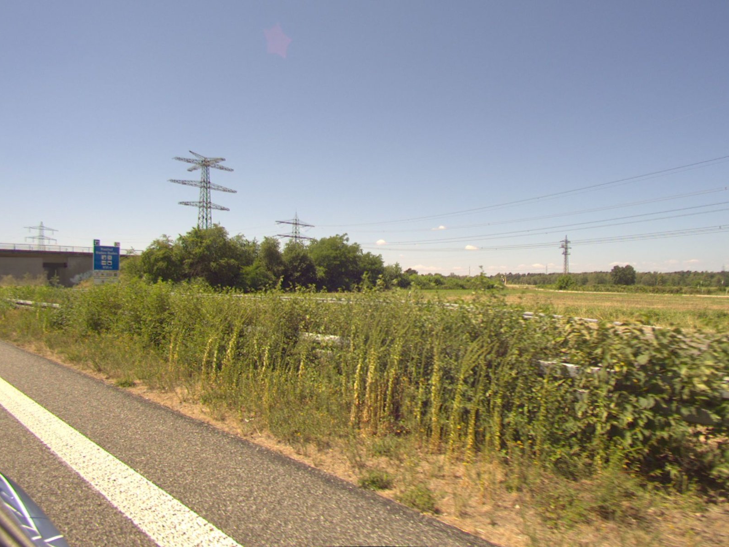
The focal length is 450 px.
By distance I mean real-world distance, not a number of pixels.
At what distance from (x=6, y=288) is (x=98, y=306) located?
13457 mm

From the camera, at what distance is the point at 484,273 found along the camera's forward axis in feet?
14.7

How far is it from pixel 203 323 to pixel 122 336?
124 inches

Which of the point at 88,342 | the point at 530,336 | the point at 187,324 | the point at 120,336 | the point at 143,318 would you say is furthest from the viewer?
the point at 88,342

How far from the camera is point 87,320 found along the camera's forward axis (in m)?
10.3

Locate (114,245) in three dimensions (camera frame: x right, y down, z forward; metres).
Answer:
(-38.97, -4.28, 72.24)

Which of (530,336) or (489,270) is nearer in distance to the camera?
(530,336)

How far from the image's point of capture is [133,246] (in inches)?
2891

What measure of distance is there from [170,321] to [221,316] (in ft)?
4.93

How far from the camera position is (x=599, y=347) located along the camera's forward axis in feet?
11.9

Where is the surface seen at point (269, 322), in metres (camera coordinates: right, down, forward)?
(-1.44, 0.72, 6.93)

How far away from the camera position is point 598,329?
3813 millimetres

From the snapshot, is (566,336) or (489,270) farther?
(489,270)

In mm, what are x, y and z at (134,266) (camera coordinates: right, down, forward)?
(-38913, -1114, 78355)

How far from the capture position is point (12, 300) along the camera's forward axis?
17.0 metres

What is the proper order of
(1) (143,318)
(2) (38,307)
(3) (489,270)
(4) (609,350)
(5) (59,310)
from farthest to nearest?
(2) (38,307) > (5) (59,310) > (1) (143,318) > (3) (489,270) > (4) (609,350)

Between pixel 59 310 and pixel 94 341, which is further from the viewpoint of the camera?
pixel 59 310

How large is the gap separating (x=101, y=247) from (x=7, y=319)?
62669mm

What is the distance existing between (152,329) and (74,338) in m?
4.05

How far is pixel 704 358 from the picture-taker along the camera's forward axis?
117 inches

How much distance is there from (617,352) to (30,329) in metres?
13.4

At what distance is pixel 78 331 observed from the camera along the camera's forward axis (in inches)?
435

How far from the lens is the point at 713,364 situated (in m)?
2.96
